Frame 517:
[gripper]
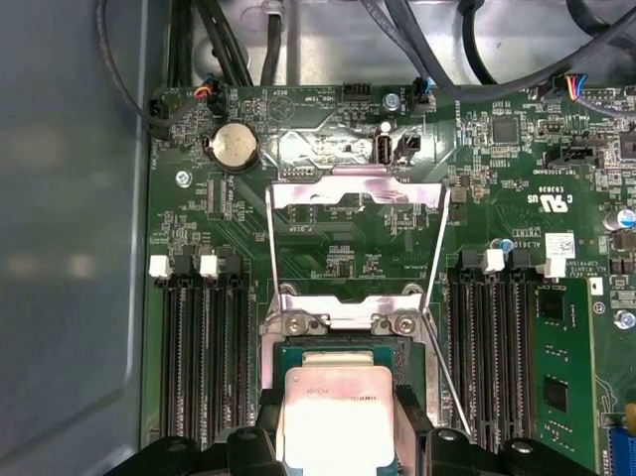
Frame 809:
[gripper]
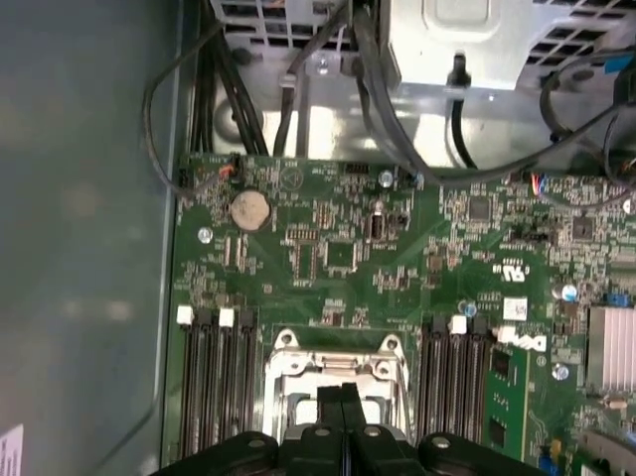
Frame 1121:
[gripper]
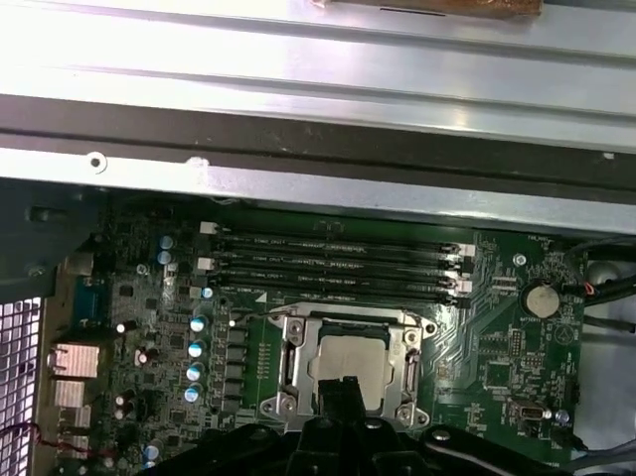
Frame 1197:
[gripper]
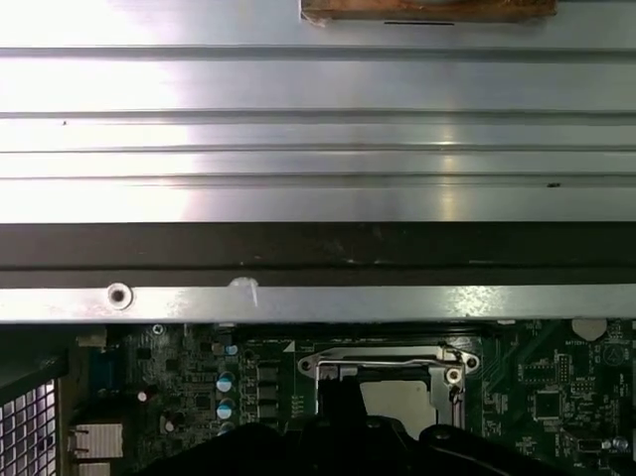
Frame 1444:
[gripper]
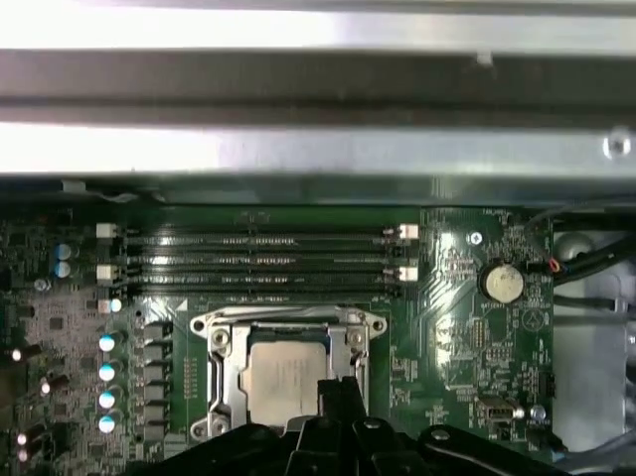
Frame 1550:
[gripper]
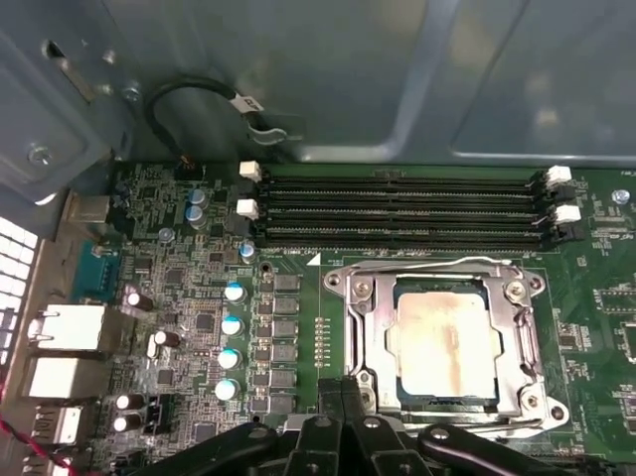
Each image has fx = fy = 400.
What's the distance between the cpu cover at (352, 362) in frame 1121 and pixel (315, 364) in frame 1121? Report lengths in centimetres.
2.2 centimetres

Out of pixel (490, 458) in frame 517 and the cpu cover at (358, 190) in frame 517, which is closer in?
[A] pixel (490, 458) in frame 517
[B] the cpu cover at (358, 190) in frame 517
A

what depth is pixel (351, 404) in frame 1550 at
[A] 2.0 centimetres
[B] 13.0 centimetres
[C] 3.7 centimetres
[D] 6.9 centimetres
B

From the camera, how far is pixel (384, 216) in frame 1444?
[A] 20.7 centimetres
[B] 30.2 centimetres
A

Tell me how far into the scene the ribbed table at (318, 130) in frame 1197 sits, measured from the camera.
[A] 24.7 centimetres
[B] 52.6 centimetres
A

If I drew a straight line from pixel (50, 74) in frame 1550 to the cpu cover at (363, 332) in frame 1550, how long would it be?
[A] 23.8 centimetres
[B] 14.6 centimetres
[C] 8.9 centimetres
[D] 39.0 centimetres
B

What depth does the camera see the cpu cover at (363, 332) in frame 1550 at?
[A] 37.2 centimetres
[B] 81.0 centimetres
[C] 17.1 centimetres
C

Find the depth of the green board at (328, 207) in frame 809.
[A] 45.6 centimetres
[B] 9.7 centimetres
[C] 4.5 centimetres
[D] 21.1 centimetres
D

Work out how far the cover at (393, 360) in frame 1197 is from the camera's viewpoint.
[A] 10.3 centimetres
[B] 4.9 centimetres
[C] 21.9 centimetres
C

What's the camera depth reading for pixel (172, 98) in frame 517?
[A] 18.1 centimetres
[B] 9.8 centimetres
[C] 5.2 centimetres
A

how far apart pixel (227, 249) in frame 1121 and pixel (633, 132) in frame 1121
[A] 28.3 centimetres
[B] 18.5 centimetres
A

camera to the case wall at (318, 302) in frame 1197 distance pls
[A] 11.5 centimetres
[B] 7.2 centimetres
B

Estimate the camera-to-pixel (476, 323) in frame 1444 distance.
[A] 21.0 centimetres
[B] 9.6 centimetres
A

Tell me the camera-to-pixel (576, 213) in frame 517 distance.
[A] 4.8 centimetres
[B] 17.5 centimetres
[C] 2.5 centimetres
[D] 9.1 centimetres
B

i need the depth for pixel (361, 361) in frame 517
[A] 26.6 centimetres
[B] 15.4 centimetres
B

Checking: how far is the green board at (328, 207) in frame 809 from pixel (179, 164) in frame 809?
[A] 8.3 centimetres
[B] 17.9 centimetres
A

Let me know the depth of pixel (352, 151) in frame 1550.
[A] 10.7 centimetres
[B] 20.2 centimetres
B

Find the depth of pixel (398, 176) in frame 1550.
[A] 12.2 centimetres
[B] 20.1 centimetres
B

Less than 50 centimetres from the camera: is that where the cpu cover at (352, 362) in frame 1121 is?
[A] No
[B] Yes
B

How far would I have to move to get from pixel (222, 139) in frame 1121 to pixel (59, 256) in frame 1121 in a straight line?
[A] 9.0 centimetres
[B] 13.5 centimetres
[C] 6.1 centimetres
B

